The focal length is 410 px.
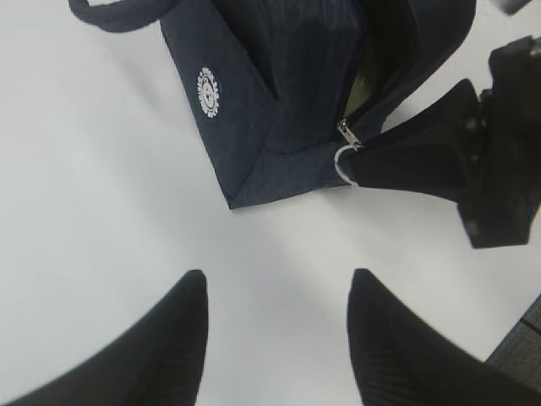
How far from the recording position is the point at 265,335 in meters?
0.295

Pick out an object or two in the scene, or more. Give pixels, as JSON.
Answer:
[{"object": "white round emblem", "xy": [207, 91]}]

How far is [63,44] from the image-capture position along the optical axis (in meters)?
0.374

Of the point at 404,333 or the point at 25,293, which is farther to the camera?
the point at 25,293

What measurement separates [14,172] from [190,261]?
0.154 m

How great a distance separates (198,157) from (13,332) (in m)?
0.178

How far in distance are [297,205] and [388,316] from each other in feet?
0.805

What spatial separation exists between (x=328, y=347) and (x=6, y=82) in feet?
1.111

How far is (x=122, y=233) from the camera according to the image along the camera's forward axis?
0.314 meters

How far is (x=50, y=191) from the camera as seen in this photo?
32.1 cm

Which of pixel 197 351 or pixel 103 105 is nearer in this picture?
pixel 197 351

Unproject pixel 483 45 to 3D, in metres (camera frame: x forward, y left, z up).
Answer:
(0.412, -0.207, 0.143)

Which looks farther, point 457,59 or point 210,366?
point 457,59

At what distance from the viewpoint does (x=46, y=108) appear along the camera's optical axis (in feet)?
1.141

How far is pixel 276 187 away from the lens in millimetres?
297

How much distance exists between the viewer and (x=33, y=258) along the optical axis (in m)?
0.300

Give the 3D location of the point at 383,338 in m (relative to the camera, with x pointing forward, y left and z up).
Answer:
(0.090, -0.024, -0.032)

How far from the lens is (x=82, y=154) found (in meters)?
0.335
